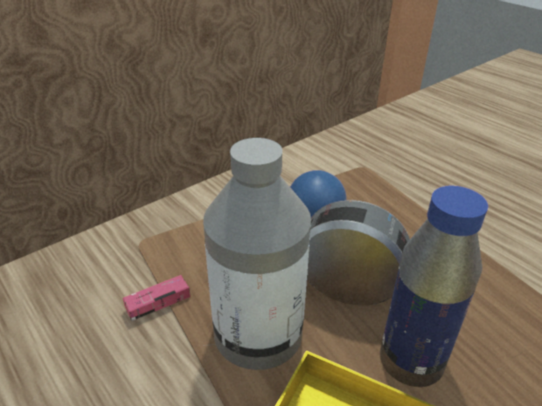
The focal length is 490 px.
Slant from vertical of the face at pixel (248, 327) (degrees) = 0
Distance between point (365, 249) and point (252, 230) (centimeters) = 11.1
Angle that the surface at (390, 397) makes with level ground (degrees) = 90
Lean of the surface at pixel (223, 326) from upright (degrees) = 0
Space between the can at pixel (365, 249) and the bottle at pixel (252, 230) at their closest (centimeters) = 1.7
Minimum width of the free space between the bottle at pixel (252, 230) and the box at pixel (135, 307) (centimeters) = 3.3
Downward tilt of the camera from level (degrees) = 37
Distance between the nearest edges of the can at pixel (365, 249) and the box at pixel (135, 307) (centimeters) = 9.1
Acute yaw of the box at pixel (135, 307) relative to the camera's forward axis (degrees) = 58
